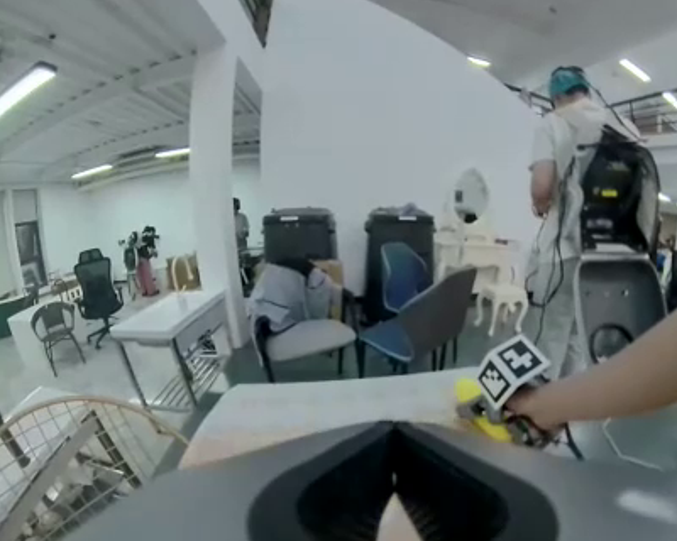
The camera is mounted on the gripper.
Input: need distance the surface at <329, 296> to the surface at <447, 208>
Output: Around 1.88 m.
Input: Identify the one closer to the camera: the surface at <530, 88> or the surface at <329, 296>.
Output: It looks like the surface at <329, 296> is nearer.
Input: Please determine how far apart the surface at <452, 293> and the surface at <417, 63> are.
Output: My estimate is 2.69 m.
Input: what depth is the surface at <444, 139> at
Output: About 2.42 m from the camera.
Input: Which sits closer to the camera, the surface at <452, 293> or the surface at <447, 208>, in this frame?
Output: The surface at <452, 293>, by the look of it.
